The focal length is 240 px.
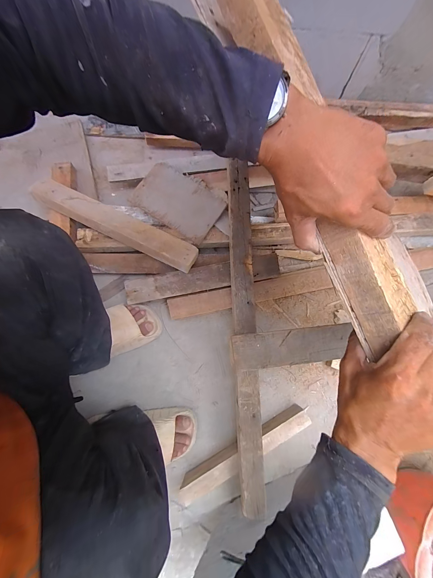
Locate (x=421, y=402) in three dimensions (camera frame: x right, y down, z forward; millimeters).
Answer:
(178, 98, 205)

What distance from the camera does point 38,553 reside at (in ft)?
0.621

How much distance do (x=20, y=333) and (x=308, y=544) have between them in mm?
385

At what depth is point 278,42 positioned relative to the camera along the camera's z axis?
0.240m

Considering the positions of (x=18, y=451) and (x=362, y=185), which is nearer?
(x=362, y=185)

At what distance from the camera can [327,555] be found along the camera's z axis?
0.685ft

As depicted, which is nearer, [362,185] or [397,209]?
[362,185]

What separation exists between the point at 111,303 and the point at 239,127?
2.058 feet

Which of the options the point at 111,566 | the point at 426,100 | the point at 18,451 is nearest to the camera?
the point at 111,566

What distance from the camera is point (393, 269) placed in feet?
0.831

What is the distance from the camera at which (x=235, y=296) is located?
0.564 metres

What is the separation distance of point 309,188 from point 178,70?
13.8cm

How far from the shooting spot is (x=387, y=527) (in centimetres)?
44.0

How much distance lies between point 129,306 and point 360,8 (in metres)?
0.952

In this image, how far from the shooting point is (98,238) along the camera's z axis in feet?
2.200

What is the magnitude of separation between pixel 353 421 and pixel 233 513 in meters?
0.492

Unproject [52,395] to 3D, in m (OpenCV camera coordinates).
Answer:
(-0.258, 0.167, 0.373)

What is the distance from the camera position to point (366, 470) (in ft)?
0.739

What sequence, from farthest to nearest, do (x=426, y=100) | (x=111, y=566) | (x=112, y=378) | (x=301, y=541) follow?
(x=426, y=100) > (x=112, y=378) > (x=301, y=541) > (x=111, y=566)

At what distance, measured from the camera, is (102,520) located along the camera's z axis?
20.5 centimetres

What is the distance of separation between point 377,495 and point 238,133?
34.0 centimetres

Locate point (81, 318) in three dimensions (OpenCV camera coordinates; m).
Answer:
(-0.230, 0.050, 0.403)

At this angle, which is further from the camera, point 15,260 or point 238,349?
point 238,349
